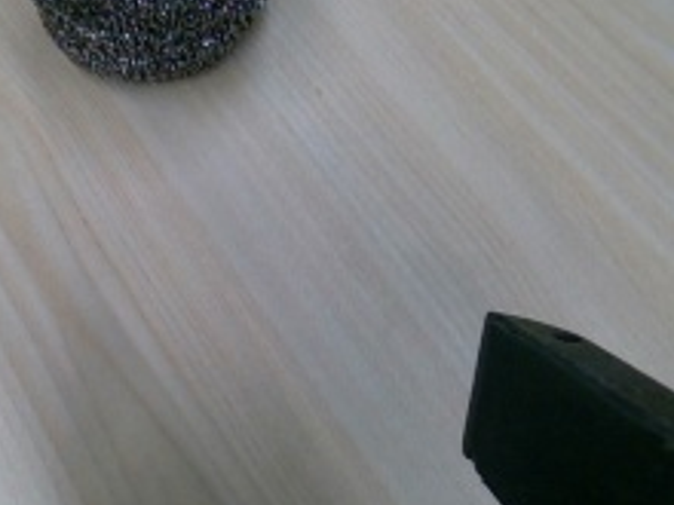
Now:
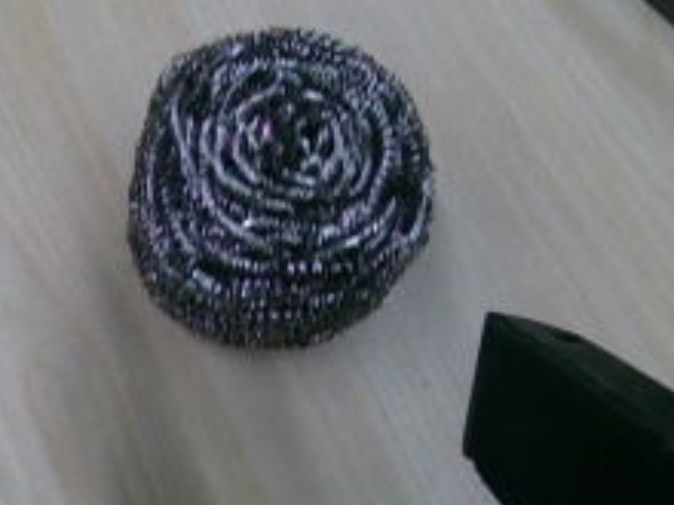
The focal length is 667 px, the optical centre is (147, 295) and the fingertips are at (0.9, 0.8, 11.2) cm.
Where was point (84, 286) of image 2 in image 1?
[3, 62]
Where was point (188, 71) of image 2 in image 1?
out of view
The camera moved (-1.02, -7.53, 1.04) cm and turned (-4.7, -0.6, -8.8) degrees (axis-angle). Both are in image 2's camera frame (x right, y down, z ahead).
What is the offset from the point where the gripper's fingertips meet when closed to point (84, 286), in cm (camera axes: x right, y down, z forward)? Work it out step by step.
Match in image 1: (3, 62)
Lens distortion: small
With the camera's turn undone = (3, 62) rotated by (4.7, 0.6, 8.8) degrees = (48, -20)
Shift in y = -20 − 286 = -306 px
Pixels from centre = -20 − 295 = -315 px
Depth = (focal length × move down − pixels from centre × move ahead) ÷ shift = (667 × (-7.53) − (-315) × 1.04) ÷ (-306) = (-5022.51 − (-327.6)) ÷ (-306) = -4694.91 ÷ (-306) = 15.3 cm
Right of the camera = (x − centre x) × depth ÷ focal length = (84 − 147) × 15.3 ÷ 667 = -1.4 cm
Down from the camera = (y − centre y) × depth ÷ focal length = (286 − 295) × 15.3 ÷ 667 = -0.2 cm
From the fingertips = (right, down, depth) − fingertips = (-1.4, -0.2, 15.3) − (0.9, 0.8, 11.2) = (-2.3, -1.0, 4.1) cm
If I closed now, would that point be between the fingertips? no
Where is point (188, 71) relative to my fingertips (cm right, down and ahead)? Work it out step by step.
Match in image 1: out of view, so can't triangulate
Depth by eye ≈ 12.0 cm
Right of the camera = (x − centre x) × depth ÷ focal length = (188 − 147) × 12.0 ÷ 667 = 0.7 cm
Down from the camera = (y − centre y) × depth ÷ focal length = (71 − 295) × 12.0 ÷ 667 = -4.0 cm
From the fingertips = (right, down, depth) − fingertips = (0.7, -4.0, 12.0) − (0.9, 0.8, 11.2) = (-0.2, -4.8, 0.8) cm
If I closed now, would that point be between the fingertips? no
